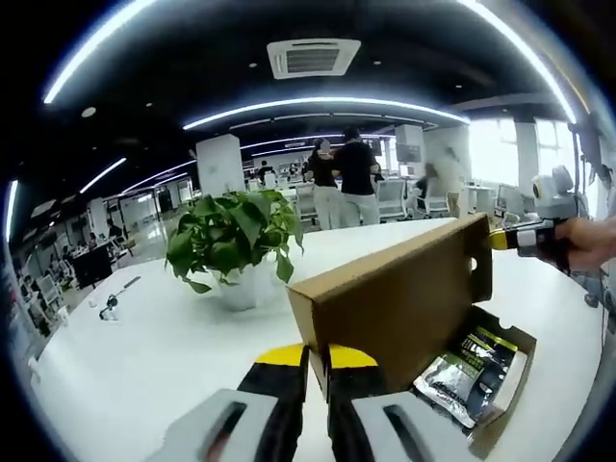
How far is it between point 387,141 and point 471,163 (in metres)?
2.560

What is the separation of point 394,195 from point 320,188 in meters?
1.000

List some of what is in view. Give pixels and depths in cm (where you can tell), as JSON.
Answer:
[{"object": "potted plant", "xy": [231, 241], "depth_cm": 37.8}, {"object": "dark printed pouch", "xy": [467, 371], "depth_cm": 19.4}, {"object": "white worktop", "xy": [125, 366]}, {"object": "shoe box", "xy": [506, 413]}, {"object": "raised cardboard lid", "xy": [399, 298], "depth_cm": 14.5}]

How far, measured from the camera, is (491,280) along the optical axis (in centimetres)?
23.5

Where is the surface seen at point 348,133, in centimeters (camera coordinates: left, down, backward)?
(-35.5, -134.2, -200.6)

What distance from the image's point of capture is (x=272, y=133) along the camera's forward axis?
5.011 m

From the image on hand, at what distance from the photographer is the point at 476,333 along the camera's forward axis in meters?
0.243

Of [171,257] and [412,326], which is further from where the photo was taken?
[171,257]

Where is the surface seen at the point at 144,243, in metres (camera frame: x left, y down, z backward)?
(4.381, -0.216, -3.759)

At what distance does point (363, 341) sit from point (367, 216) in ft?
7.057

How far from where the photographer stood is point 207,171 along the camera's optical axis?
4.558 metres

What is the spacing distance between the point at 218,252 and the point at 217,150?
18.051 ft

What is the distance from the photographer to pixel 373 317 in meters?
0.131

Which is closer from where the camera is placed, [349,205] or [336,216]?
[349,205]

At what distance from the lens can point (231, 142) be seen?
453.2 centimetres

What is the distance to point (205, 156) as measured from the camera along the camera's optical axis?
4.406 meters

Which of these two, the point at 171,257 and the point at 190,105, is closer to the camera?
the point at 171,257

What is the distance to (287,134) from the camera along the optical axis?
16.724 ft
